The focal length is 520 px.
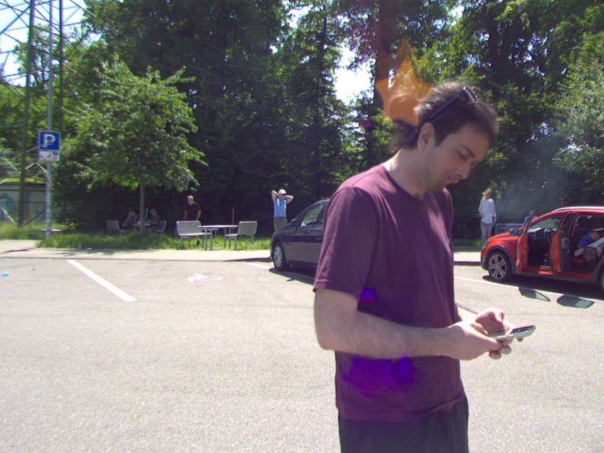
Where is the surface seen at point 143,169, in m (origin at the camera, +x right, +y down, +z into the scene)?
(-5.29, -1.88, 18.39)

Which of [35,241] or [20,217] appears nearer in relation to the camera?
[35,241]

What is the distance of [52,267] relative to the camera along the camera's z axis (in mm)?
12707

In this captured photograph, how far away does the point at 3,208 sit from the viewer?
40.4m

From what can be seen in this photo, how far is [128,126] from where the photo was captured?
18276 millimetres

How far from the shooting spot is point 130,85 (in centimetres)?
1985

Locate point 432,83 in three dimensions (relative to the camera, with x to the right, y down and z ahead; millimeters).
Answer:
(343, -361, 1315)

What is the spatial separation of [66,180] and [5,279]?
22.5 metres

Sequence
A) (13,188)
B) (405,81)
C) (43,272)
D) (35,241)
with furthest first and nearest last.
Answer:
(13,188) → (35,241) → (43,272) → (405,81)

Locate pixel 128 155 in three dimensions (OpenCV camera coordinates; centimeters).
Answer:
(-572, -234, 1817)

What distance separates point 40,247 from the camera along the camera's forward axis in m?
17.5

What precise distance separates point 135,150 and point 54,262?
19.5 ft

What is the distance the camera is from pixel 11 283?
10.4 m

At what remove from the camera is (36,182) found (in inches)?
1587

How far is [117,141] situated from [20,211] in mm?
19991

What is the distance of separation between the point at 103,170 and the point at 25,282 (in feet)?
29.3

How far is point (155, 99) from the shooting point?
1845 cm

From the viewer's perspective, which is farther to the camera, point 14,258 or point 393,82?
point 14,258

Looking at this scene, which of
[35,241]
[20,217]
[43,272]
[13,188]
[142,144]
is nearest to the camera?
[43,272]

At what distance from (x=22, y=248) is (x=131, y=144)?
15.1 feet

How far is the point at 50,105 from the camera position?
6044 cm

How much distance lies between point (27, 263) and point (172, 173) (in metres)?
6.69

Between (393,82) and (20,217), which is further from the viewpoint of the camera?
(20,217)
